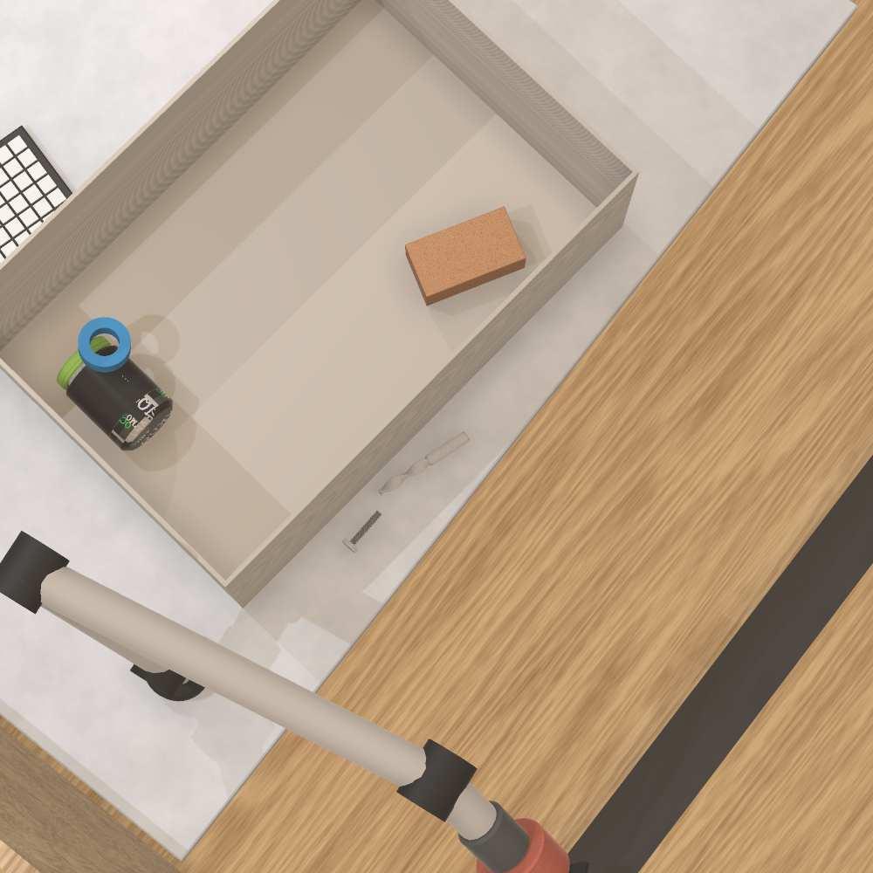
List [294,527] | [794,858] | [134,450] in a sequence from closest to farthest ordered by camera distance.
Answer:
1. [294,527]
2. [134,450]
3. [794,858]

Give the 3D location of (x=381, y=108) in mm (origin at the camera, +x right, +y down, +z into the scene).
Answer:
(-62, -370, 2645)

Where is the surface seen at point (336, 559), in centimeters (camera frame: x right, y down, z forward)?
(-10.9, 13.4, 256.1)

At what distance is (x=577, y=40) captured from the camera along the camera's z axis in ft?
8.735

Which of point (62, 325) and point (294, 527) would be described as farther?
point (62, 325)

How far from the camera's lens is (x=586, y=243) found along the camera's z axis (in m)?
2.498

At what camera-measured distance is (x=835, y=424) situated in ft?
11.014

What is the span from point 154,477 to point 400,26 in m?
0.585

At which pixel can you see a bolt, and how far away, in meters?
(361, 532), 2.554 meters

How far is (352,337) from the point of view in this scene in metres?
2.600

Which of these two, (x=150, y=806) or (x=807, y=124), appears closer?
(x=150, y=806)

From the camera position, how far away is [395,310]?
2.606 meters

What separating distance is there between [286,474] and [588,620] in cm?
85.5

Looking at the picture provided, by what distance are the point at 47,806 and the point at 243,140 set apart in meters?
0.818

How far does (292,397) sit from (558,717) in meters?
0.886

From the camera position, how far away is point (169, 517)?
256.6cm

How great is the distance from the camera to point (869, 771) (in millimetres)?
3274

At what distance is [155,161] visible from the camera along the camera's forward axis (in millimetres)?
2521
